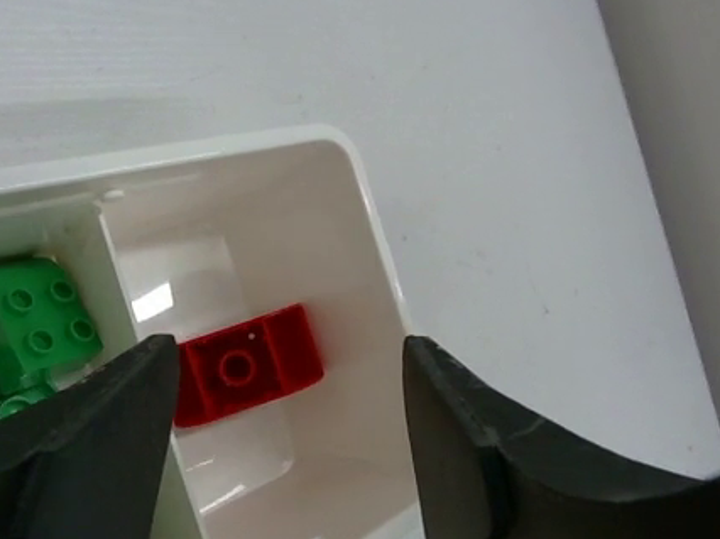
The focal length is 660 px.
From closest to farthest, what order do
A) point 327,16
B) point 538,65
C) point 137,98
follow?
point 137,98 < point 327,16 < point 538,65

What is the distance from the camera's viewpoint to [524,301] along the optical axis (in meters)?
0.428

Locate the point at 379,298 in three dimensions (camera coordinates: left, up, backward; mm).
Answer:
(-7, -11, -242)

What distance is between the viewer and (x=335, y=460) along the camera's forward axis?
278 millimetres

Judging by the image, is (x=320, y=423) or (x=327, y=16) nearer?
(x=320, y=423)

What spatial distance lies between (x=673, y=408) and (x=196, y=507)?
420 mm

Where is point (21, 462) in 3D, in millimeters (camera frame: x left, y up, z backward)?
(40, -23, -75)

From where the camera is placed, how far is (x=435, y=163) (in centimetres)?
40.3

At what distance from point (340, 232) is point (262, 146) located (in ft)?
0.153

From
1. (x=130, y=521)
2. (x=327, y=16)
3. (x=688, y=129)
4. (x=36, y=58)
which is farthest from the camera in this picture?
(x=688, y=129)

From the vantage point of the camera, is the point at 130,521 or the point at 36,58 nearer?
the point at 130,521

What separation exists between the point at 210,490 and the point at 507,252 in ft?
0.795

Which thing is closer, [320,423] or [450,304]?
[320,423]

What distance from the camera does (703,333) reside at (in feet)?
1.873

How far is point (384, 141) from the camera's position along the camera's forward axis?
0.382 metres

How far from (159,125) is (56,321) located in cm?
11.4

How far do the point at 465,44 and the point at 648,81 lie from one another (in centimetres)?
22.4

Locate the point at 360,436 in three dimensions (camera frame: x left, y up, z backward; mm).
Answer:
(0, -67, -264)

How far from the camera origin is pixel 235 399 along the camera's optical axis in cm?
24.7

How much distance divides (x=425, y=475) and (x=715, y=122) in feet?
1.742

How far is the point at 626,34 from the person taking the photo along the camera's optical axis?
0.584 meters

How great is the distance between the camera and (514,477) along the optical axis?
7.4 centimetres

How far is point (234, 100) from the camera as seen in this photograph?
325 millimetres
